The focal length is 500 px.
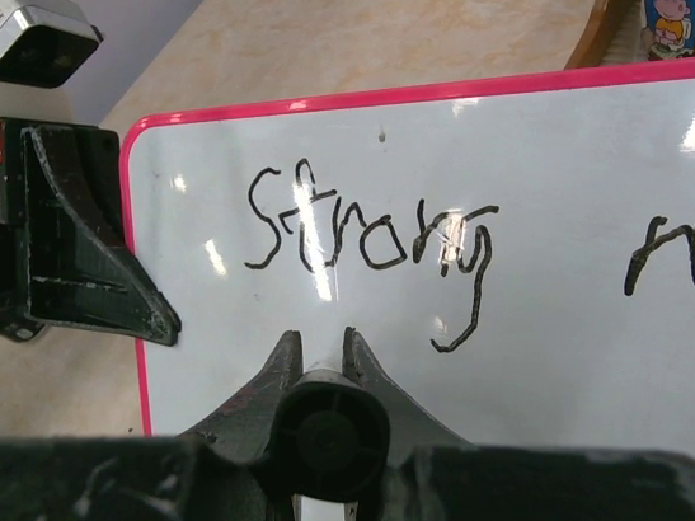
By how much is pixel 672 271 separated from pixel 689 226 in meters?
0.014

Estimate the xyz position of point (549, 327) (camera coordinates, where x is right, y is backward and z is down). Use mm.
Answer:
(69, -170, 23)

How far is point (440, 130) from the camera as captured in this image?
17.9cm

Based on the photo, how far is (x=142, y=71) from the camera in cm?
79.3

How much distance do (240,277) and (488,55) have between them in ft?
1.243

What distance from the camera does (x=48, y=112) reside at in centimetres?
26.3

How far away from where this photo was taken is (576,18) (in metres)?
0.469

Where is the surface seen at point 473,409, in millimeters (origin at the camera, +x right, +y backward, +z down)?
(47, -186, 56)

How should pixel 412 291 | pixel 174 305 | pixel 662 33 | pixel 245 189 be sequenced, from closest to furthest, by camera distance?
pixel 412 291 → pixel 245 189 → pixel 174 305 → pixel 662 33

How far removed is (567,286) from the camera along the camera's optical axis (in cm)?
16.6

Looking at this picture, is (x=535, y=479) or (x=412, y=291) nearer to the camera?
(x=535, y=479)

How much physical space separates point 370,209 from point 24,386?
462 mm

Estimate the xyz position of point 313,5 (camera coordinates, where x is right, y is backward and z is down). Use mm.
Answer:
(-45, -660, -335)

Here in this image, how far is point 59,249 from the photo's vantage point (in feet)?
0.840

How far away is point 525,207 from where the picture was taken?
0.169m

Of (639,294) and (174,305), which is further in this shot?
(174,305)

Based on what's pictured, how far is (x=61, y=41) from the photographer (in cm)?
23.9

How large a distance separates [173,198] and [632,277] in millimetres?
197

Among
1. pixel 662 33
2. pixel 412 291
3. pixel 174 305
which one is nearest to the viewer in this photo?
pixel 412 291

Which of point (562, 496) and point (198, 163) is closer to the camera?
point (562, 496)

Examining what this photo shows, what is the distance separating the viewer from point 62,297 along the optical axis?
261mm

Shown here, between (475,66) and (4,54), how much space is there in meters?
0.392

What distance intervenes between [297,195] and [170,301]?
0.093 metres
